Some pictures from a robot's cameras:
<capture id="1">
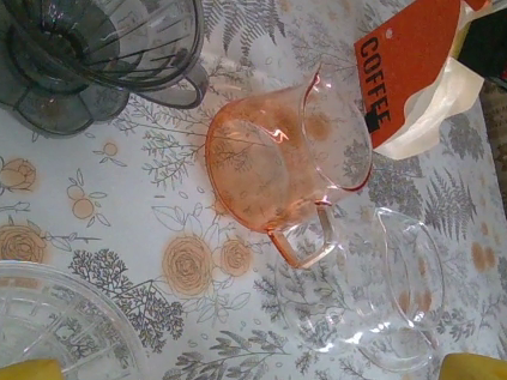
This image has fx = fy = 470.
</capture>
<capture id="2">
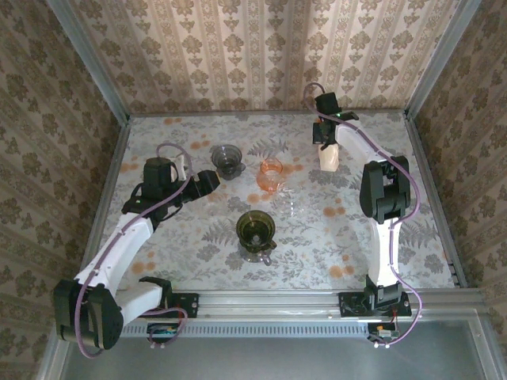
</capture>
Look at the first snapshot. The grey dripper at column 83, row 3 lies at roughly 0.253 m from the camera.
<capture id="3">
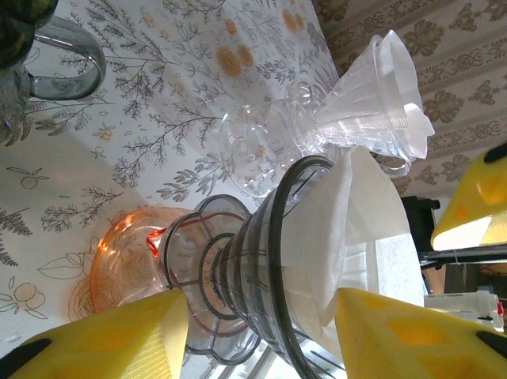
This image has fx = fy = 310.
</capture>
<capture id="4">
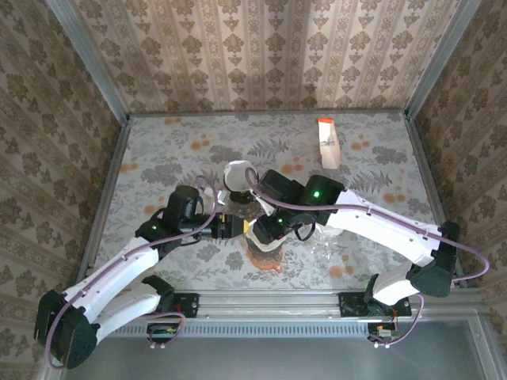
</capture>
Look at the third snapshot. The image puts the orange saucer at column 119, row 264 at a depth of 0.225 m.
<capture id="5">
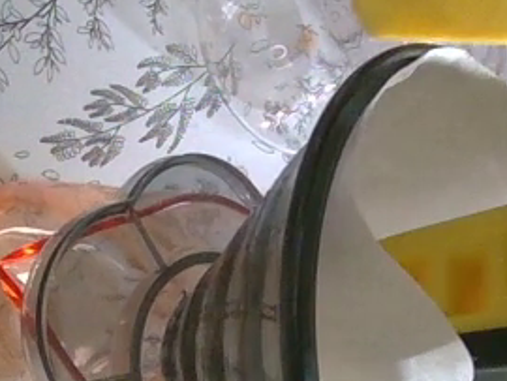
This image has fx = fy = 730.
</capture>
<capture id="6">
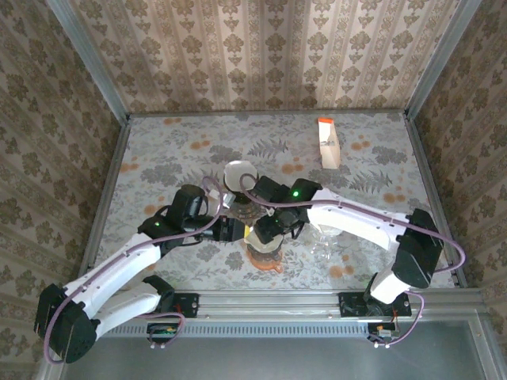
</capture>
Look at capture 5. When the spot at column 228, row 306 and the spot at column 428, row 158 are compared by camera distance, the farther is the spot at column 428, row 158.
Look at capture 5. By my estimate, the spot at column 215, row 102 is 0.316 m from the camera.
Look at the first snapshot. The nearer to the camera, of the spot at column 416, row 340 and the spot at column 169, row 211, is the spot at column 169, row 211.
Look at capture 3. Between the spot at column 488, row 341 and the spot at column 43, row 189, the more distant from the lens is the spot at column 43, row 189.
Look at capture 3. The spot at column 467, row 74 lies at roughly 0.583 m from the camera.
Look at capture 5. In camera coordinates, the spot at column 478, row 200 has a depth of 0.151 m.
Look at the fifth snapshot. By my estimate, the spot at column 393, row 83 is 0.115 m from the camera.
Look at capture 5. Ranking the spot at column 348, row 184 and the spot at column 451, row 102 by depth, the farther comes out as the spot at column 451, row 102.
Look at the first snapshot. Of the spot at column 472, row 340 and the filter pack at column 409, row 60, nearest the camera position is the filter pack at column 409, row 60.
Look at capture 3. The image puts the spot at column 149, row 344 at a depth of 0.064 m.
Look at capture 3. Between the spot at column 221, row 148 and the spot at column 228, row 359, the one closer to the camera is the spot at column 228, row 359.
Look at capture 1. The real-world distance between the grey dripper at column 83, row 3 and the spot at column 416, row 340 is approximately 0.419 m.
